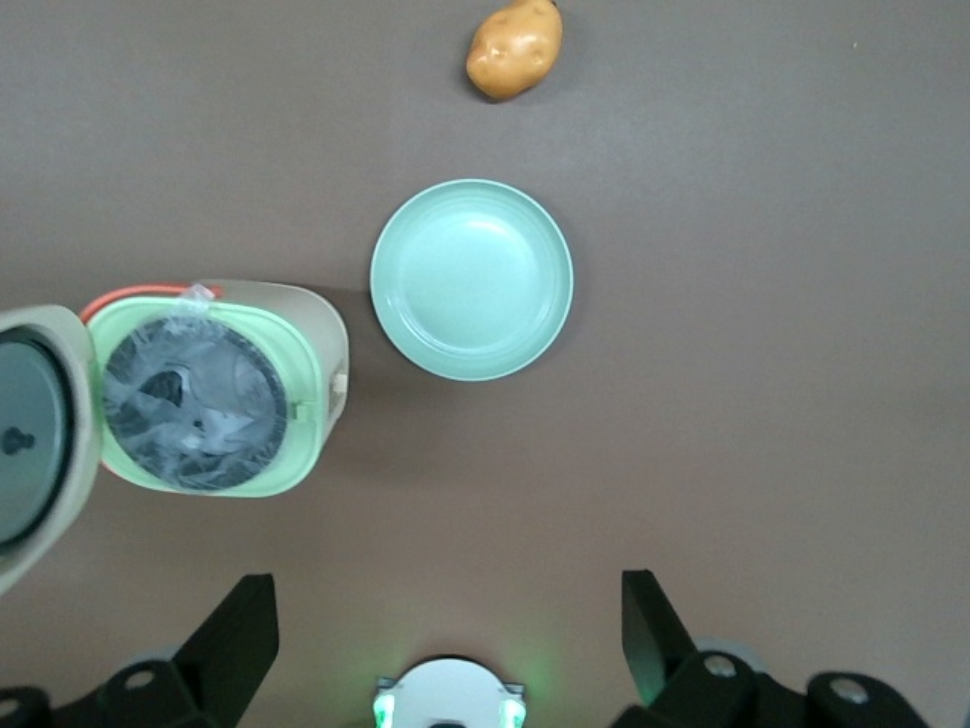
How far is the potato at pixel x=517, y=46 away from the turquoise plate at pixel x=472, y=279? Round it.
A string stretched from the potato at pixel x=517, y=46 to the turquoise plate at pixel x=472, y=279 would measure 21 centimetres.
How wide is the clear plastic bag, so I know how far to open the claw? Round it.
The width across the clear plastic bag works out to 14 centimetres.
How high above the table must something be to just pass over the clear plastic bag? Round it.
The top of the clear plastic bag is 19 centimetres above the table.
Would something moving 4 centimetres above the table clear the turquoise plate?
Yes
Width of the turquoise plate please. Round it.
Measured across, the turquoise plate comes to 20 centimetres.
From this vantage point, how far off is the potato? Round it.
The distance between the lens and the potato is 49 centimetres.
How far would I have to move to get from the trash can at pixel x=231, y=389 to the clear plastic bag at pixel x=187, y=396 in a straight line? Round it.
Going straight from the trash can at pixel x=231, y=389 to the clear plastic bag at pixel x=187, y=396 covers 3 centimetres.
